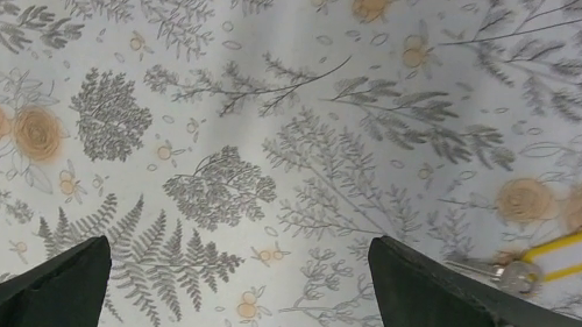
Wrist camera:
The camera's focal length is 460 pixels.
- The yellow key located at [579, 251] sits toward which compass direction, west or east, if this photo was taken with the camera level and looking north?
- East
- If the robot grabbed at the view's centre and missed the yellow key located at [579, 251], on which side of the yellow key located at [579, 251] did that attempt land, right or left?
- Left
